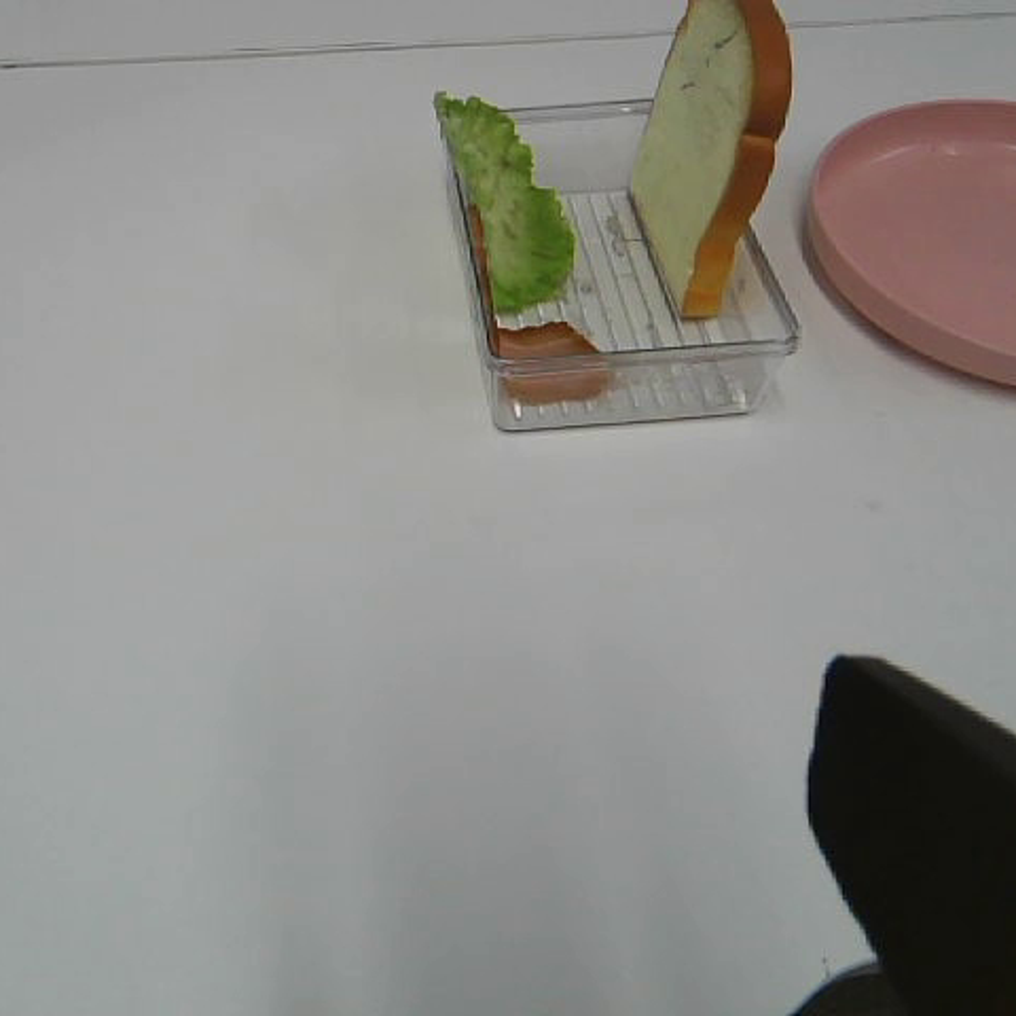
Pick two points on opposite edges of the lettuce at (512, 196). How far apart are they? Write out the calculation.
True span ≈ 10.2 cm
Edges: (485, 101), (542, 300)
Span in the image = √((542 - 485)² + (300 - 101)²) = 207 px
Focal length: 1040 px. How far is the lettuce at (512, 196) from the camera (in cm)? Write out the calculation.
Distance from the camera = focal length × true span / span in the image = 1040 × 10.2 / 207 = 51.2 cm
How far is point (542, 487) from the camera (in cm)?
45.3
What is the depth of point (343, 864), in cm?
35.0
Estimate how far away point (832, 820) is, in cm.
11.7
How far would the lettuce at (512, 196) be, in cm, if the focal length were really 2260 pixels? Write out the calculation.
Distance from the camera = focal length × true span / span in the image = 2260 × 10.2 / 207 = 111.4 cm
